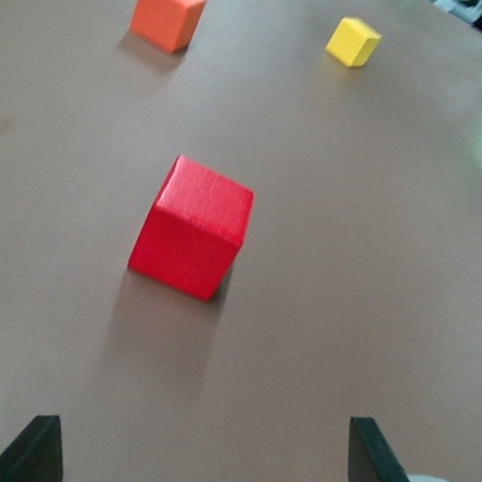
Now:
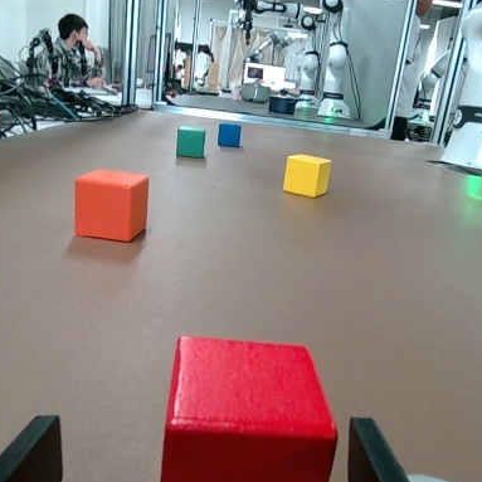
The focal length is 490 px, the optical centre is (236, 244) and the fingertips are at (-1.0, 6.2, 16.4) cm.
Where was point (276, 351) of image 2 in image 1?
[233, 187]
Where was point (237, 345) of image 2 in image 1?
[212, 174]
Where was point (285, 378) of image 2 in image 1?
[230, 204]
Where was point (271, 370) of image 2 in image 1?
[224, 197]
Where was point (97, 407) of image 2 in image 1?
[114, 176]
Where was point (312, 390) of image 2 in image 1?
[242, 217]
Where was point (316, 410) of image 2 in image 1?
[237, 227]
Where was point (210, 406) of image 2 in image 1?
[181, 203]
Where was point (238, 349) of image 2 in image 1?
[211, 177]
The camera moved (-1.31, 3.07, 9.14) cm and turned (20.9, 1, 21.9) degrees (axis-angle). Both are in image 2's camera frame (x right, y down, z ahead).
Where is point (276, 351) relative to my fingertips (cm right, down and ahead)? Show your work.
In image 1: (233, 187)
Lens distortion: small
Without the rotation = (233, 187) rotated by (-20.9, -1, -21.9) degrees = (238, 371)
Disparity in x = 238 - 276 = -38 px
Pixels from centre = 238 - 236 = 2 px
Depth = (focal length × move right - pixels from centre × move ahead) / disparity = (490 × (-1.31) - 2 × 9.14) / (-38) = (-641.9 - 18.28) / (-38) = -660.18 / (-38) = 17.4 cm
Right of the camera = (x - centre x) × depth / focal length = (276 - 236) × 17.4 / 490 = 1.4 cm
Down from the camera = (y - centre y) × depth / focal length = (351 - 244) × 17.4 / 490 = 3.8 cm
Offset = (right, down, depth) - fingertips = (1.4, 3.8, 17.4) - (-1.0, 6.2, 16.4) = (2.4, -2.4, 1.0) cm
Would closing now pinch that exact spot? no
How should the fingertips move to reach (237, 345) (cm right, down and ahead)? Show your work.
In image 1: (212, 174)
Lens distortion: small
Without the rotation = (212, 174) rotated by (-20.9, -1, -21.9) degrees = (213, 367)
Disparity in x = 213 - 237 = -24 px
Pixels from centre = 213 - 236 = -23 px
Depth = (focal length × move right - pixels from centre × move ahead) / disparity = (490 × (-1.31) - (-23) × 9.14) / (-24) = (-641.9 - (-210.22)) / (-24) = -431.68 / (-24) = 18.0 cm
Right of the camera = (x - centre x) × depth / focal length = (237 - 236) × 18.0 / 490 = 0.0 cm
Down from the camera = (y - centre y) × depth / focal length = (345 - 244) × 18.0 / 490 = 3.7 cm
Offset = (right, down, depth) - fingertips = (0.0, 3.7, 18.0) - (-1.0, 6.2, 16.4) = (1.0, -2.5, 1.6) cm
Would closing now pinch that exact spot? no
